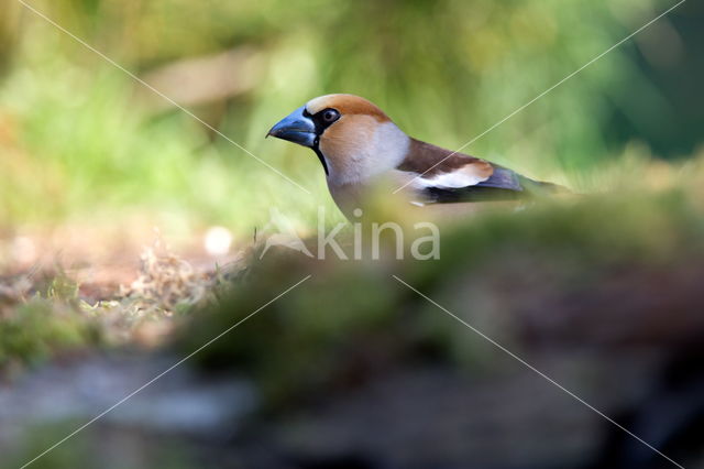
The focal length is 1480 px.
Query: How far away from the viewer does the hawfinch sit? [centimetres]
Result: 76.3 centimeters
